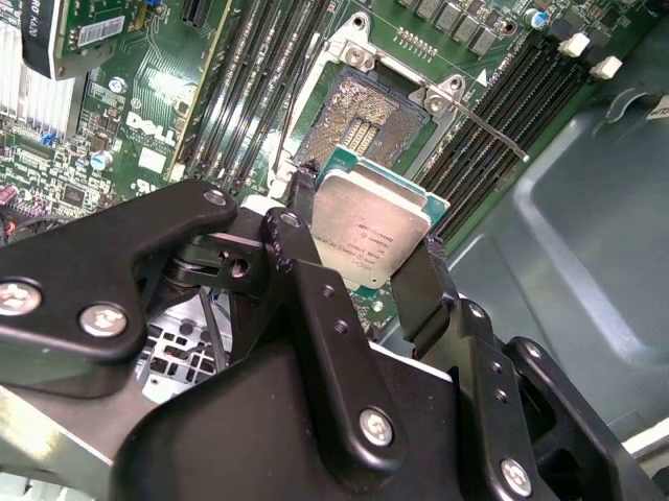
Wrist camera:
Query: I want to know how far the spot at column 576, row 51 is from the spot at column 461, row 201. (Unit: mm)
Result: 91 mm.
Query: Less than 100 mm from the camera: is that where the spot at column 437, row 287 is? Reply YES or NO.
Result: NO.
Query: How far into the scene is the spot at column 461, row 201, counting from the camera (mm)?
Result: 240 mm.
